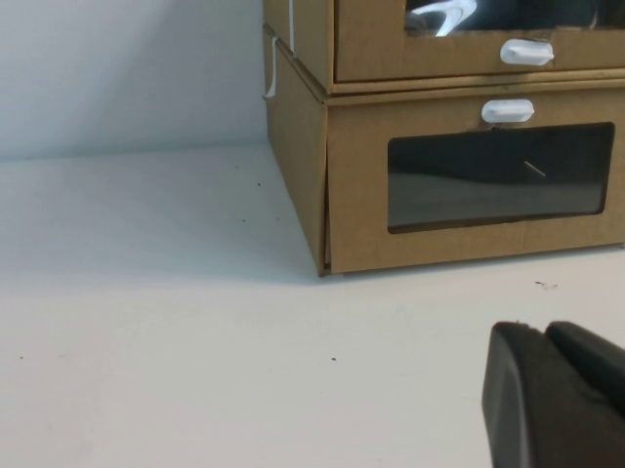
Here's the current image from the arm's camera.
[request] I'm checking: the surface at (619, 160) further than 1000 mm from the camera?
1. No
2. Yes
[reply] 1
[request] How far back is the white tabletop at (147, 293) relative to the surface at (253, 409), as seen by the camera?
1. 402 mm
2. 254 mm
3. 160 mm
4. 101 mm
[reply] 4
[request] Estimate how far from the lens the surface at (188, 290) is.
1. 867 mm
2. 444 mm
[reply] 2
[request] I need the actual distance from the white tabletop at (147, 293) to the surface at (619, 160), not the on-screen one.
1. 563 mm
2. 368 mm
[reply] 2
[request] What's the z-distance of the surface at (98, 147) from the camera?
1. 687 mm
2. 398 mm
3. 231 mm
4. 1187 mm
[reply] 1
